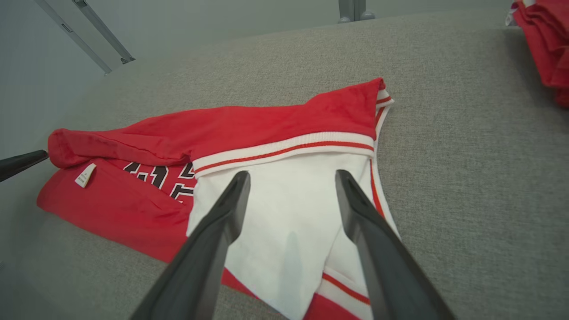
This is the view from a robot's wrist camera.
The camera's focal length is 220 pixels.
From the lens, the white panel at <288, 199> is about 0.157 m away.
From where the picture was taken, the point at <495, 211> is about 0.128 m away.
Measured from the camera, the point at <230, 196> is 0.087 m away.
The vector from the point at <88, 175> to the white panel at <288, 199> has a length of 0.264 m.
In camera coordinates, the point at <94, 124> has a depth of 0.380 m.
